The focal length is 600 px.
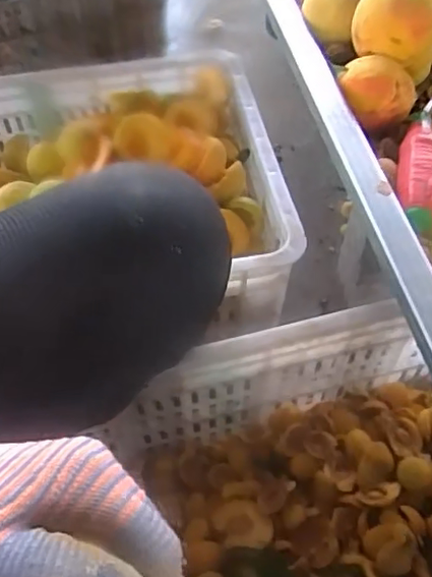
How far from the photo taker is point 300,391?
63.5 cm

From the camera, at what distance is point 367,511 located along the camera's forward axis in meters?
0.591

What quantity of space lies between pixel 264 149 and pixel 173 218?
364mm

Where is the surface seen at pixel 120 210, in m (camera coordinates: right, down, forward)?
(-0.057, -0.046, 0.344)

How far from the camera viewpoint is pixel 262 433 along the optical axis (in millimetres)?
660

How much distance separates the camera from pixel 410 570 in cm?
54.8

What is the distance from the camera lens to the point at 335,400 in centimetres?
65.4

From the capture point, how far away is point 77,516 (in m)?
0.222

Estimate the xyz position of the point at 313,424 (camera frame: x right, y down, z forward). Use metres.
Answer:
(0.097, 0.139, 0.638)

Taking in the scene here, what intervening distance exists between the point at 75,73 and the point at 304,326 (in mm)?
463

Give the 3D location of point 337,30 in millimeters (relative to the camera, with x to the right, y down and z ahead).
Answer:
(99, -214, 498)

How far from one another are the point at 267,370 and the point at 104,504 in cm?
35.4

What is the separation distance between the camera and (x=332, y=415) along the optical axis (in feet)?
2.121

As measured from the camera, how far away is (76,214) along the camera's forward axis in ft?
1.146

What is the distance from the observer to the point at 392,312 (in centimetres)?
55.3
